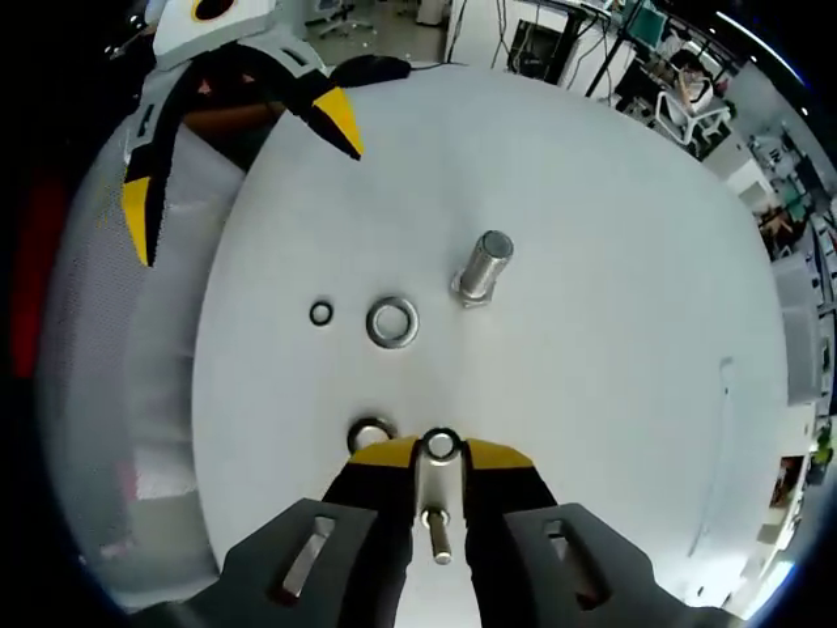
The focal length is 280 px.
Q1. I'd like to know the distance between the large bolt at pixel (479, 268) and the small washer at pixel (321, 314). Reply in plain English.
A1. The distance of the large bolt at pixel (479, 268) from the small washer at pixel (321, 314) is about 11.2 cm.

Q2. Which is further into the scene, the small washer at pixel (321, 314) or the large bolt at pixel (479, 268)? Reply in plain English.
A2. Between the large bolt at pixel (479, 268) and the small washer at pixel (321, 314), the one that lies farther from the camera is the small washer.

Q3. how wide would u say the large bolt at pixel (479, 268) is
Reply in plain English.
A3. The large bolt at pixel (479, 268) has a width of 1.8 cm.

